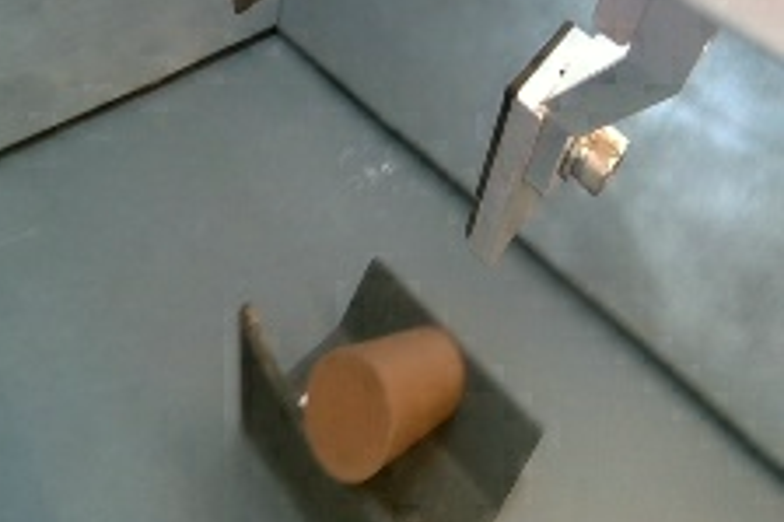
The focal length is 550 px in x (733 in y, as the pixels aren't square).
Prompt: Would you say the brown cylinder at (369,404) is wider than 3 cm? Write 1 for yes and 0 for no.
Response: 1

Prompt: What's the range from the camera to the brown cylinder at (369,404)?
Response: Looks like 21.9 cm.

